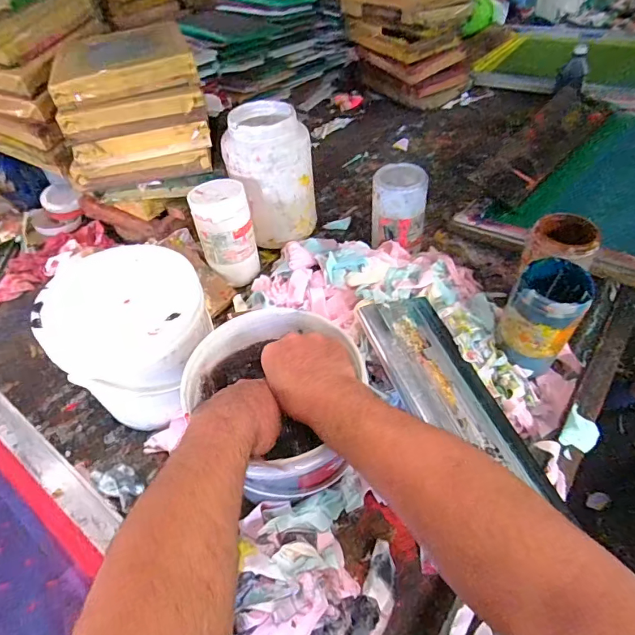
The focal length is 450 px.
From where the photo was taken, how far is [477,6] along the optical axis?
180.2 cm

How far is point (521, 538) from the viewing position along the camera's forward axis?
0.289 m

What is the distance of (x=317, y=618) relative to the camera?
1.430ft

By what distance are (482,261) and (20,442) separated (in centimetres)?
84.2

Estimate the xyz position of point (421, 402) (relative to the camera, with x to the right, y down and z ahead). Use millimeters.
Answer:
(134, 109, 568)

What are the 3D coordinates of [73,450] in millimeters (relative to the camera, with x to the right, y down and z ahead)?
(-348, 191, 643)

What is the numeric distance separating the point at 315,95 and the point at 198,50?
1.891ft

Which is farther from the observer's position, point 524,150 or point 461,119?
point 461,119

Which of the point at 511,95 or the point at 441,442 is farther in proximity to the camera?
the point at 511,95

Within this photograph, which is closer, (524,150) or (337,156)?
(524,150)

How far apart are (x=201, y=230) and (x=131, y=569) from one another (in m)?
0.626

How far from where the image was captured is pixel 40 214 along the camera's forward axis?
1.000m

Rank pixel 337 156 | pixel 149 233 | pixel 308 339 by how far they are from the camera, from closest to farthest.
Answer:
pixel 308 339 < pixel 149 233 < pixel 337 156

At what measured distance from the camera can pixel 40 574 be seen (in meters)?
0.531

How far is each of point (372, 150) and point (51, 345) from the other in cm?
101.8

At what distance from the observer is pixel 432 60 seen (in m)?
1.338

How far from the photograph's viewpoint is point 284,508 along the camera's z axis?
1.725 ft

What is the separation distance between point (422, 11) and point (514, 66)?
0.504 meters

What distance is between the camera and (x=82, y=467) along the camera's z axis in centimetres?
61.5

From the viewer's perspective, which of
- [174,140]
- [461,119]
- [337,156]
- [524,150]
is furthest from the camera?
[461,119]

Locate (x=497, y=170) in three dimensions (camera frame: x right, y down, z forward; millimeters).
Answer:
(377, -306, 930)

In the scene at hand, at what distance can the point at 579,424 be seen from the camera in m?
0.598

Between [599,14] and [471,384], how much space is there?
2325 mm
